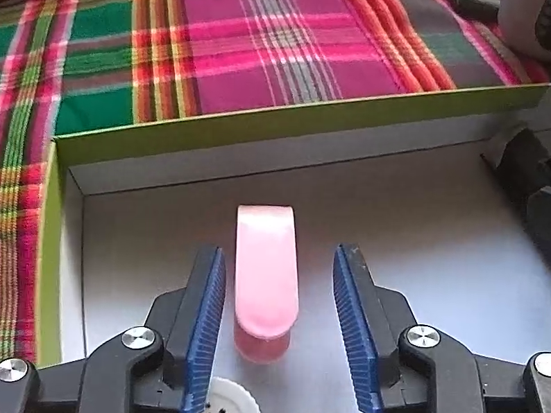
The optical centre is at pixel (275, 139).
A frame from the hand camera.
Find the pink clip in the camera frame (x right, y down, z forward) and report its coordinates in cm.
-0.4, 2.5, 12.7
